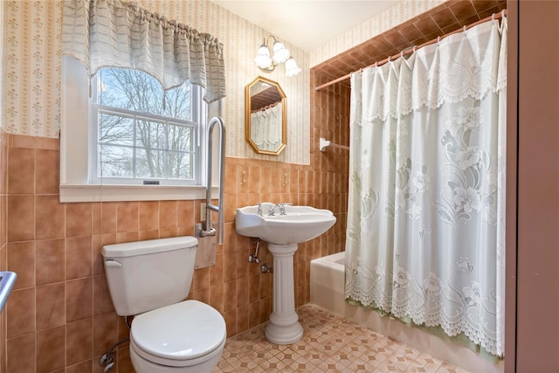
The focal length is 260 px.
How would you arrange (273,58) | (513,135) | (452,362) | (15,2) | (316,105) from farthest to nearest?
1. (316,105)
2. (273,58)
3. (452,362)
4. (15,2)
5. (513,135)

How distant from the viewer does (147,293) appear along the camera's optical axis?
129 centimetres

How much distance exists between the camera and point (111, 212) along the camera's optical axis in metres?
1.33

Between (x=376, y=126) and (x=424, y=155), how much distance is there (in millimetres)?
425

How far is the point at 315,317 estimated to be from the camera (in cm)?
207

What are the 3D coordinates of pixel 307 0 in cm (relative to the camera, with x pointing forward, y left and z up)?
(170, -19, 124)

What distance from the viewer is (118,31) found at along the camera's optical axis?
4.31 ft

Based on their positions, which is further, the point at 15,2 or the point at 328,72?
the point at 328,72

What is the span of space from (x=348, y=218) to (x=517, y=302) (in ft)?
5.56

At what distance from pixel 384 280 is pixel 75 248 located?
6.07 feet

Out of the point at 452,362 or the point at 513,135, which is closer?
the point at 513,135

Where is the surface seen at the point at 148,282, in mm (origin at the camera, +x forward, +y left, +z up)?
(1288, 659, -485)

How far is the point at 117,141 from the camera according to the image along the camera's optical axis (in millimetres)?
1428

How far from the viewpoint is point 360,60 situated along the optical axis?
87.4 inches

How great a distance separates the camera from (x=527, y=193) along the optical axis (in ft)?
1.18

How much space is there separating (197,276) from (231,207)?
0.49 m

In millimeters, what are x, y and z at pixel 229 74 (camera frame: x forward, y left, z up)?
(1789, 352, 784)

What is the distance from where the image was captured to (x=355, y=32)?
1981 millimetres

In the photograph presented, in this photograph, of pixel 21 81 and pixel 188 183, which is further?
pixel 188 183

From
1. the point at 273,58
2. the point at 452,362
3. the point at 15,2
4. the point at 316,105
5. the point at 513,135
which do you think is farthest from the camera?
the point at 316,105

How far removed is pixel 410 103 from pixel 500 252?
1010 millimetres

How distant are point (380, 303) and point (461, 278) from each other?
0.56 metres

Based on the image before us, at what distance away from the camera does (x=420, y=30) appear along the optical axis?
5.87 feet
